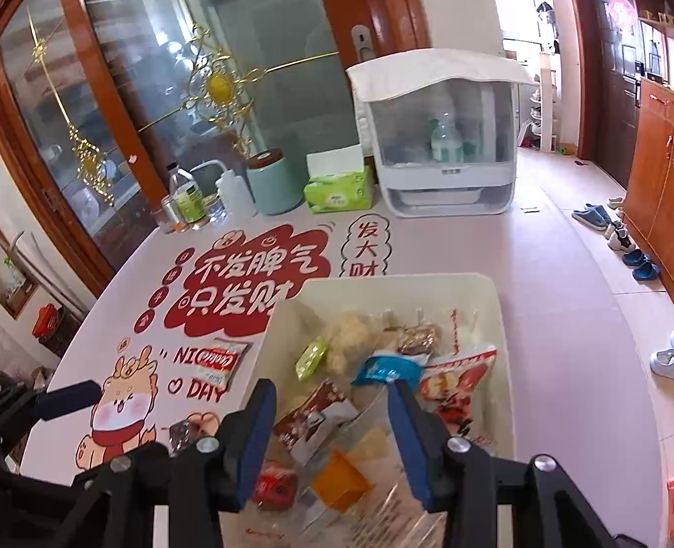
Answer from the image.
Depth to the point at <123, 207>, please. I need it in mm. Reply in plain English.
The camera is separated from the point at <123, 207> by 1448 mm.
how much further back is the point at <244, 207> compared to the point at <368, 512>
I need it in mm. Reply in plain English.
With the point at <368, 512> set to zero depth, the point at <244, 207> sits at 540 mm.
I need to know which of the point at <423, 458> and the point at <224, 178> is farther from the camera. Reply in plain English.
Of the point at <423, 458> and the point at <224, 178>, the one sitting further away is the point at <224, 178>.
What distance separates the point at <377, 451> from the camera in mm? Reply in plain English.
The point at <377, 451> lies at roughly 234 mm from the camera.
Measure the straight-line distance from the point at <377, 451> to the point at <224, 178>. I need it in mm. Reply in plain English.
Measured point to point, the point at <377, 451> and the point at <224, 178> are 647 mm apart.
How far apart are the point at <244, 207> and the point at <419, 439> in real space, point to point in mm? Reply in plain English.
From the point at <244, 207> to the point at <419, 439> it is 717 mm.
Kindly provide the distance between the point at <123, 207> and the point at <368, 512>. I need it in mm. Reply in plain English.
The distance of the point at <123, 207> from the point at <368, 512> is about 1899 mm.
